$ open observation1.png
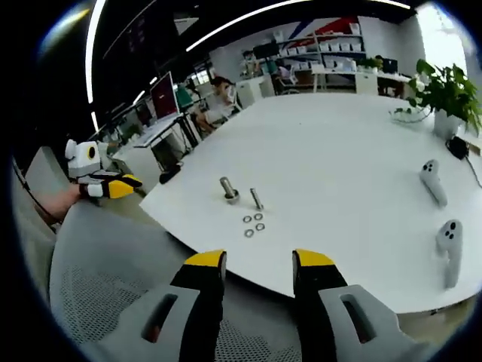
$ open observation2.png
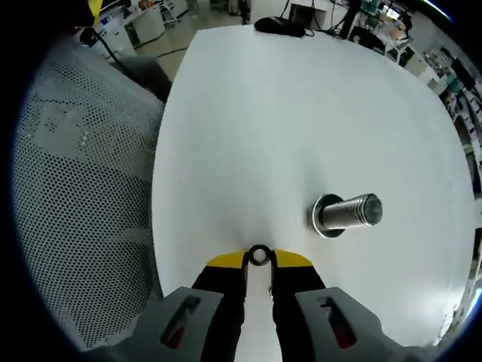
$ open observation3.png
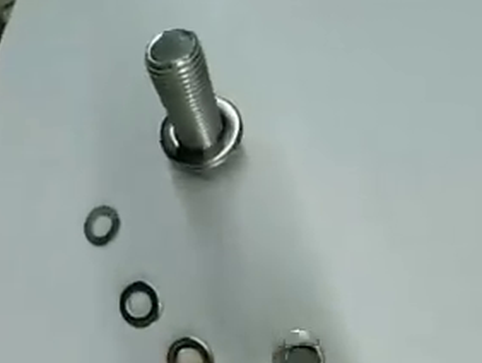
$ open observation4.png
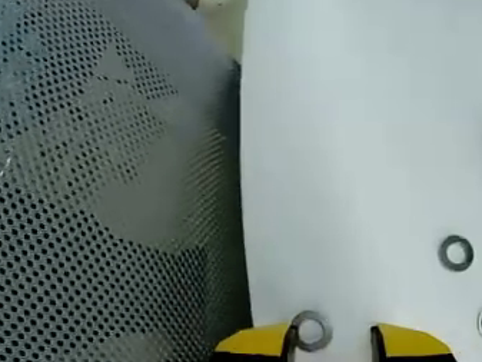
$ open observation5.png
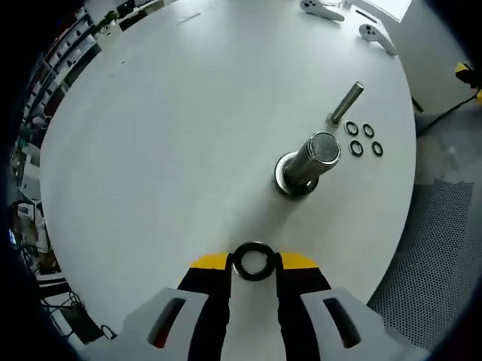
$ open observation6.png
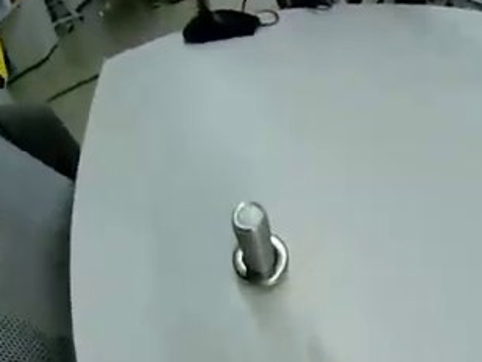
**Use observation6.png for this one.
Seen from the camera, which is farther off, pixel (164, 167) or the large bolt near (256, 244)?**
Pixel (164, 167), it's more distant.

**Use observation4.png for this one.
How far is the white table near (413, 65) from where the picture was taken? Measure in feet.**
It's 0.6 feet away.

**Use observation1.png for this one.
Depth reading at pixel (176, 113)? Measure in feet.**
Estimated at 2.3 feet.

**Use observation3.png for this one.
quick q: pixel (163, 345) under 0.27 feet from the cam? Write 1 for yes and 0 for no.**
0

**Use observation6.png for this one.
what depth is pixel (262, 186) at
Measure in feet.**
0.9 feet, roughly.

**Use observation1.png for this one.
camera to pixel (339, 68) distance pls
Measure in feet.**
Approximately 7.0 feet.

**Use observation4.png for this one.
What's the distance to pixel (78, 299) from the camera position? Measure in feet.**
It's about 0.3 feet away.

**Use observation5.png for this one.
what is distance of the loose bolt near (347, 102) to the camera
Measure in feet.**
Close to 0.4 feet.

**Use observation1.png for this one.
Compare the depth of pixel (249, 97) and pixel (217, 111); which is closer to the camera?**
Going with pixel (217, 111).

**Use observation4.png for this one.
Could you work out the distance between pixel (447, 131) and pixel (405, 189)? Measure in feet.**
Around 0.2 feet, point to point.

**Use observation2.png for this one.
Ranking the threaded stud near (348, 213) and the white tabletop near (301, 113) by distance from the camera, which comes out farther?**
The white tabletop is farther.

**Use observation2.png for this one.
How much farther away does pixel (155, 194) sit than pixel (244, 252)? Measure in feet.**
0.1 feet behind.

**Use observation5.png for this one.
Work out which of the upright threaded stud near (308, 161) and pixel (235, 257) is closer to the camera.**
I'd say the upright threaded stud near (308, 161).

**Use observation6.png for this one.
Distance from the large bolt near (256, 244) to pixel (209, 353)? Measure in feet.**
That's roughly 0.3 feet.

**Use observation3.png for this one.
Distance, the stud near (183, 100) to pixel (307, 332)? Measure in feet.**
That's roughly 0.3 feet.

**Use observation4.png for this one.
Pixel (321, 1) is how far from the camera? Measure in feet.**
Somewhere near 0.8 feet.

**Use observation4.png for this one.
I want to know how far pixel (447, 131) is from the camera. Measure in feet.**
0.5 feet or so.

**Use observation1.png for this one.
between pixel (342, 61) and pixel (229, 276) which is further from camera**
I think pixel (342, 61).

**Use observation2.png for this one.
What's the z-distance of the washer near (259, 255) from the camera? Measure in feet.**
It's about 0.4 feet away.

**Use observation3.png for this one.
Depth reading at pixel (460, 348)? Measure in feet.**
Close to 0.4 feet.

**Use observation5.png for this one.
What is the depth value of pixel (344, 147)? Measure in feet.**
Depth: 0.5 feet.

